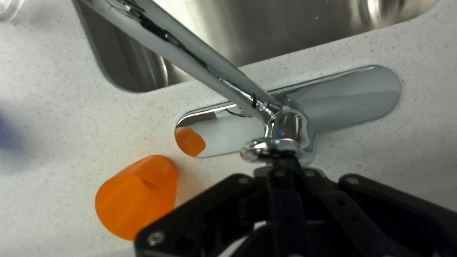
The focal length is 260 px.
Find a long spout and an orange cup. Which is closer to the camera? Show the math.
Long spout: pixel (137, 16), depth ≈ 15.5 cm
Orange cup: pixel (135, 197), depth ≈ 31.0 cm
Comparison: 15.5 < 31.0
Closer: long spout
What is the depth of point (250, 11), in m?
0.292
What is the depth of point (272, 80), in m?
0.292
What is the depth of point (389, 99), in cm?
28.5
